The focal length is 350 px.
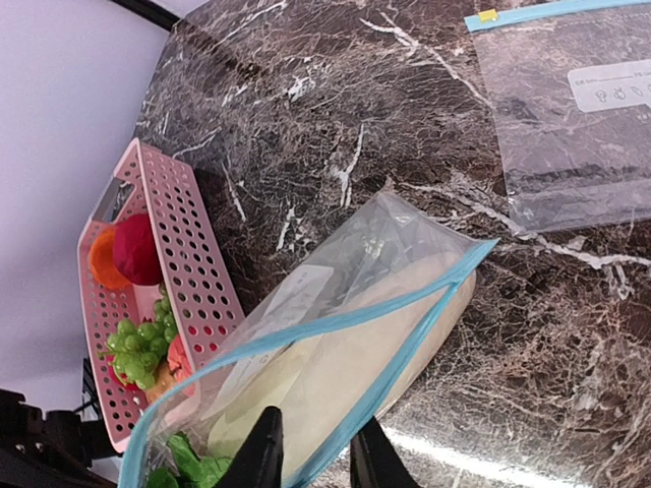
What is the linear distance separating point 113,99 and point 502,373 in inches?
28.52

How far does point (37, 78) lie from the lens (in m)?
0.426

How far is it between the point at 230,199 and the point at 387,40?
0.219 m

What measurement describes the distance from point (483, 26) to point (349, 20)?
0.138 m

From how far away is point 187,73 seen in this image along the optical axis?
0.470 m

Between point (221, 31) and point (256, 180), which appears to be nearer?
point (256, 180)

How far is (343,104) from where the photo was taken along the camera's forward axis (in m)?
0.285

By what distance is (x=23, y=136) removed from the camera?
43.0 cm

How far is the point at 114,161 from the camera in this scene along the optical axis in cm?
57.9

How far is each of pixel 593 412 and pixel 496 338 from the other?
0.082 metres

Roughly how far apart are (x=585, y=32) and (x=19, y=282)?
801 mm

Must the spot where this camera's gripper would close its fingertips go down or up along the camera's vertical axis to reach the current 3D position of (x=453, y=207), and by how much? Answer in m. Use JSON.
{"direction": "up", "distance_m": 0.076}

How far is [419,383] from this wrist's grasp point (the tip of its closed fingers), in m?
0.144

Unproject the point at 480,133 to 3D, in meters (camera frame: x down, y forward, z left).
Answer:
(-0.076, 0.213, -0.113)

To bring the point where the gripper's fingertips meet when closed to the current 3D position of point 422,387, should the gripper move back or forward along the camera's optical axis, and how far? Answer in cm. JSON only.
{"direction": "forward", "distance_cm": 11.8}

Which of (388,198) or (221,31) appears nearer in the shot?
(388,198)

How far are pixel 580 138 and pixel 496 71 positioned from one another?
79 millimetres

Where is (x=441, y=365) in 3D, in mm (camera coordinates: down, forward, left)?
(78, 207, -82)

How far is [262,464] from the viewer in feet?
0.211

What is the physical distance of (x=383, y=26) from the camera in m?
0.272

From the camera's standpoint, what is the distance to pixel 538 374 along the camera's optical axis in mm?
170

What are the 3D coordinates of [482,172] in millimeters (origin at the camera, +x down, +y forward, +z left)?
(-48, 210, -110)

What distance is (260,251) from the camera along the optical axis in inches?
12.37

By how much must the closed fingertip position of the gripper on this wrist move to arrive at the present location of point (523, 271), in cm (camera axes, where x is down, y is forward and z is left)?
(-3.5, 9.3, -12.6)

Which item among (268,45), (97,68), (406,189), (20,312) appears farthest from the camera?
(97,68)

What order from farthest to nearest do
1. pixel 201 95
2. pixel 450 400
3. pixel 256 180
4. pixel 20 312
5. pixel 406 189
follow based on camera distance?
pixel 20 312 → pixel 201 95 → pixel 256 180 → pixel 406 189 → pixel 450 400

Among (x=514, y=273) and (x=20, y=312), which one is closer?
(x=514, y=273)
